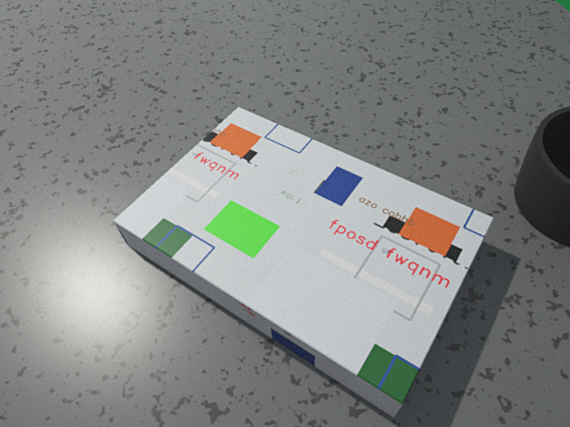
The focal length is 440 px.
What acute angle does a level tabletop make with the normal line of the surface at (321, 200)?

around 90 deg

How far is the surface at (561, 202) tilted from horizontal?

around 86 deg

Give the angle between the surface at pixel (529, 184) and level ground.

around 84 deg

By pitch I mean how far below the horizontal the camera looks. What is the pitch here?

around 53 deg

